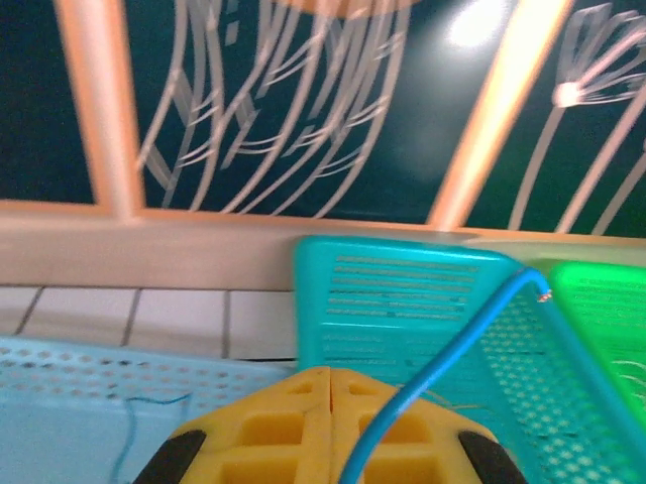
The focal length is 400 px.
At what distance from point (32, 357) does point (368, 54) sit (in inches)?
14.25

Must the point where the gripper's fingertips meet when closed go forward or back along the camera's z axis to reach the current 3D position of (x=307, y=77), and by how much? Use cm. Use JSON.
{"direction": "forward", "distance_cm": 24.3}

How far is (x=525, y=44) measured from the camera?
34.6cm

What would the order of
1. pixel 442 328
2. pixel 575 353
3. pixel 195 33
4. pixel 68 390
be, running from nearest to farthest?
1. pixel 195 33
2. pixel 68 390
3. pixel 575 353
4. pixel 442 328

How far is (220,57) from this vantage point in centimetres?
31.8

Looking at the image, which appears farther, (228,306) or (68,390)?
(228,306)

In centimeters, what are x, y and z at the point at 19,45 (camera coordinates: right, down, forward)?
(-22.2, -14.7, 29.2)

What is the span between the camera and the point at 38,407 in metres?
0.333

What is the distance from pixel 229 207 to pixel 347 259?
0.442ft

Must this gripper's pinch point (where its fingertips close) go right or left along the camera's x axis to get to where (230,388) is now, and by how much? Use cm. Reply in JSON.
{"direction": "left", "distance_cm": 7.6}

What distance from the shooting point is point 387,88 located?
354 mm

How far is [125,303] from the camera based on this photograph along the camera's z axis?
17.26 inches

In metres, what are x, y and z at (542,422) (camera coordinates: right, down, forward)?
(0.204, 0.165, 0.365)

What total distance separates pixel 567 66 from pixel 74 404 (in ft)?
1.747

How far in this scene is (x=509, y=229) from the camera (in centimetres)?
48.7

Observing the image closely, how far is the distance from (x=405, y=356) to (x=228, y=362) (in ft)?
0.706

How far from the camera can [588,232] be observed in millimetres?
511

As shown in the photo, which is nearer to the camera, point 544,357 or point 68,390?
point 68,390

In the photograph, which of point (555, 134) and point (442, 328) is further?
point (442, 328)

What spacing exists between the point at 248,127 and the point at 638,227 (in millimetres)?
515

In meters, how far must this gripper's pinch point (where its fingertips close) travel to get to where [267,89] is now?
0.300

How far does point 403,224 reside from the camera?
45.6cm

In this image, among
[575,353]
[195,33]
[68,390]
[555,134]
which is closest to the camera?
[195,33]

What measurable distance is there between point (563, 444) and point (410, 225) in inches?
9.90

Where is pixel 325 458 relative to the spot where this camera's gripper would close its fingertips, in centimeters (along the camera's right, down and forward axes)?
(-0.1, -0.3, -3.6)

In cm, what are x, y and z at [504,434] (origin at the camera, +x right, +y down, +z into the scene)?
(18.0, 18.6, 38.8)

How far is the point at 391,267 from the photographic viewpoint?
17.28 inches
